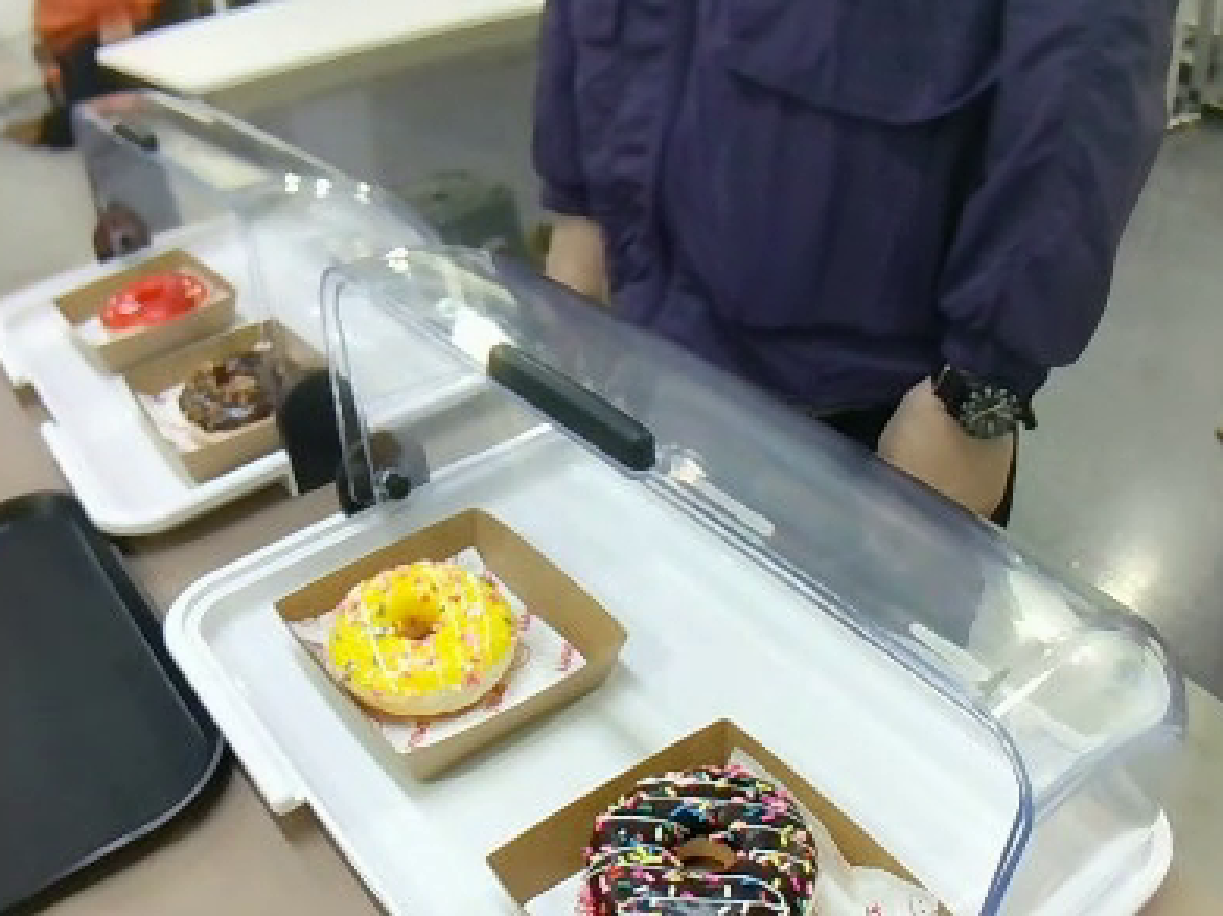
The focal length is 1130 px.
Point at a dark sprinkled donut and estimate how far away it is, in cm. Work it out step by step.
Pixel: (710, 908)
Endpoints: (587, 891), (812, 846)
Apparent size = √((812 - 587)² + (891 - 846)²) = 229 px
Actual size ≈ 9.0 cm
Depth = focal length · actual size / apparent size = 1130 · 9.0 / 229 = 44.4 cm
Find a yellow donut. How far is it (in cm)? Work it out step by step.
Pixel: (424, 635)
Endpoints: (327, 639), (515, 639)
Apparent size = 515 - 327 = 188 px
Actual size ≈ 9.4 cm
Depth = focal length · actual size / apparent size = 1130 · 9.4 / 188 = 56.5 cm
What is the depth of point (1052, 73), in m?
0.548
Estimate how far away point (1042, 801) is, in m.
0.297
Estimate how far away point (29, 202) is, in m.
3.226
